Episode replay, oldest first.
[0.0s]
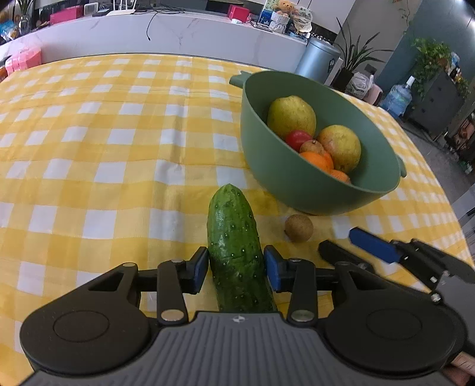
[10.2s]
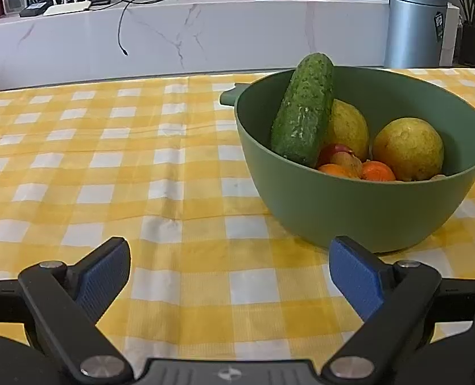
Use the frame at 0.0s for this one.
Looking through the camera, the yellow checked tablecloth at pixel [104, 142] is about 20.7 centimetres away.
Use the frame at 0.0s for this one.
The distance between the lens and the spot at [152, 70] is 32.0 centimetres.
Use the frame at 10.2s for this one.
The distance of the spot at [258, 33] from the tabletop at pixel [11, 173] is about 146.9 centimetres.
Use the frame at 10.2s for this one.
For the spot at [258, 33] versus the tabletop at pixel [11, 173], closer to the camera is the tabletop at pixel [11, 173].
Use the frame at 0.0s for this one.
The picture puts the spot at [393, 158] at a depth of 21.4 centimetres.
